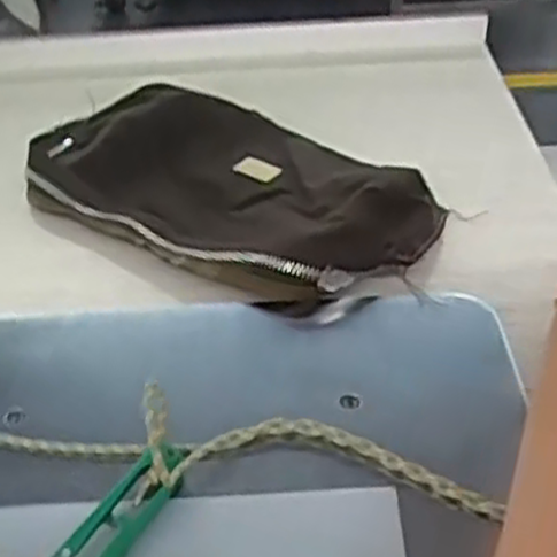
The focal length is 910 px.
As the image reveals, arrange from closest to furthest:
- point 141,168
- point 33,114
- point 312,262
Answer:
point 312,262, point 141,168, point 33,114

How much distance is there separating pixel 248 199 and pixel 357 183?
2.63 inches

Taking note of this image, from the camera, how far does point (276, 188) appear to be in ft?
1.81

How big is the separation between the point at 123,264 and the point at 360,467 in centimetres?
19.7

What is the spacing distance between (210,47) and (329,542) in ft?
1.54

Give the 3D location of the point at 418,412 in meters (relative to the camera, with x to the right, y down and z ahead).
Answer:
(0.061, 0.059, 0.400)

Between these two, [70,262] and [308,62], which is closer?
[70,262]

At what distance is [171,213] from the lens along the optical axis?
539 millimetres

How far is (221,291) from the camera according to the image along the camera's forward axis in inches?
18.62

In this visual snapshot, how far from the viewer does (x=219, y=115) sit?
1.971ft

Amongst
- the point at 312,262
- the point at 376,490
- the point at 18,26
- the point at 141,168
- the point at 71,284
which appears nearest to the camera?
the point at 376,490

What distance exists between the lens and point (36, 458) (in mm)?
382

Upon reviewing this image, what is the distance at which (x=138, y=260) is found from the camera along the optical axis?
1.659 ft

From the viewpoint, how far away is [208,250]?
48.6 centimetres

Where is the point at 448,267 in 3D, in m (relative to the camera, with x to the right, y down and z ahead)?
(0.089, -0.006, 0.488)

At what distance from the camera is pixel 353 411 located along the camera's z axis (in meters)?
0.40

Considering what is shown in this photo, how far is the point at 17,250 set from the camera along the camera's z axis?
1.767 ft

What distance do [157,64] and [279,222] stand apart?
0.28 meters

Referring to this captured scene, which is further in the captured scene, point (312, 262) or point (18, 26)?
point (18, 26)

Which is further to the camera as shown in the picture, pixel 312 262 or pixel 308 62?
pixel 308 62

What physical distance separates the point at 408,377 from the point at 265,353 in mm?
66

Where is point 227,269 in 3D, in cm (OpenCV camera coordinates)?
(-2.6, -0.5, 46.9)

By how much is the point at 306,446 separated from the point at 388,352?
0.211 feet
